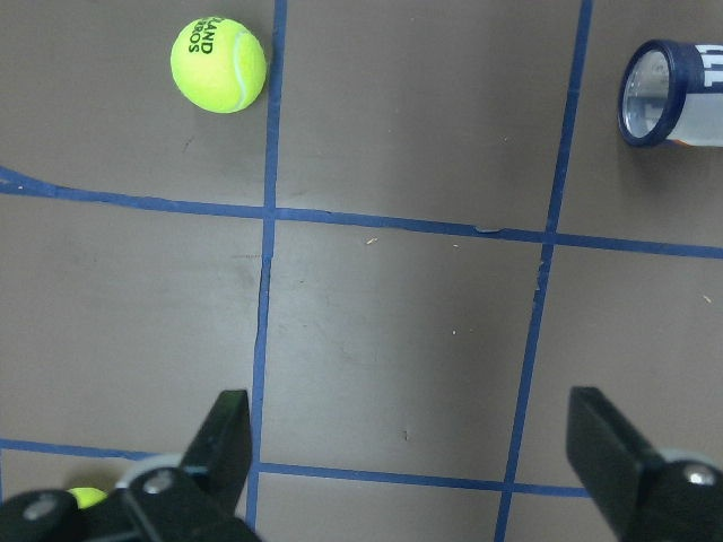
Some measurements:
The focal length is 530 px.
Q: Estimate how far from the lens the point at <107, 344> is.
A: 18.4 inches
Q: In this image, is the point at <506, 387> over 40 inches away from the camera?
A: no
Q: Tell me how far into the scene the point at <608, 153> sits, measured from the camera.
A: 17.3 inches
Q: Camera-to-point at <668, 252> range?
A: 17.9 inches
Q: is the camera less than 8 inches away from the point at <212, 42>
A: no
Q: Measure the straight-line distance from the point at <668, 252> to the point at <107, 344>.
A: 19.6 inches
